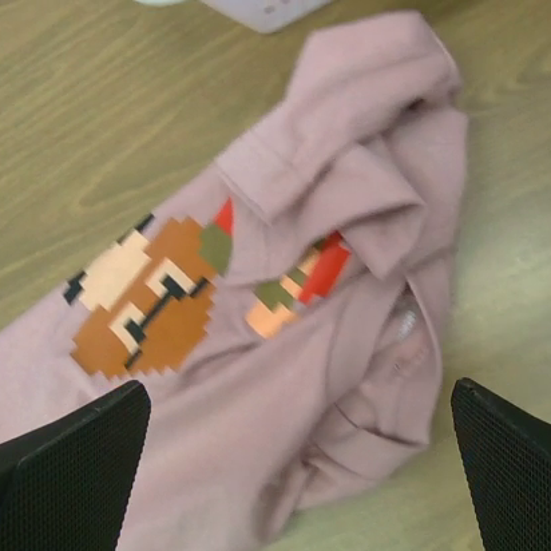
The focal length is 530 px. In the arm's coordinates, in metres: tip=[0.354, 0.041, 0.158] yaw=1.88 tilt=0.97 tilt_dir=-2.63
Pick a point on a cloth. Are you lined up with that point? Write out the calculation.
Cloth: at (274, 304)
Going straight down, the gripper lands at: (383, 377)
Error right in the image ≈ -0.050 m
Error up in the image ≈ 0.039 m
Image right, in the arm's axes = (cos(yaw), sin(yaw)) = (cos(1.88), sin(1.88)) = (-0.304, 0.953)
Image up, in the arm's axes = (-sin(yaw), cos(yaw)) = (-0.953, -0.304)
Move = error right × image right + error up × image up = -0.050 × (-0.304, 0.953) + 0.039 × (-0.953, -0.304) = (-0.022, -0.060) m
Target = tip + move = (0.354, 0.041) + (-0.022, -0.060) = (0.332, -0.019) m
Distance to move = √((-0.022)² + (-0.060)²) = 0.064 m
Lined up (within 0.02 m)? 0.064 ≥ 0.02, so no
